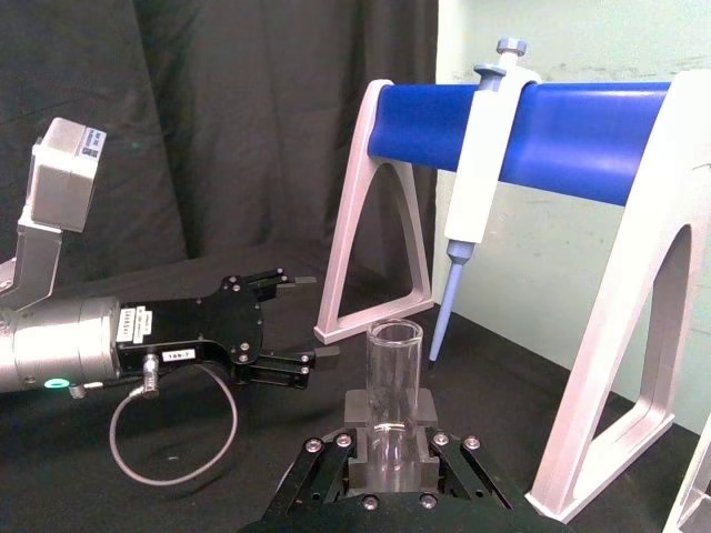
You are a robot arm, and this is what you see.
Give the pixel coordinates of a test tube. -> (394,372)
depth check: the surface at (451,242) beyond the surface at (567,24)? -> No
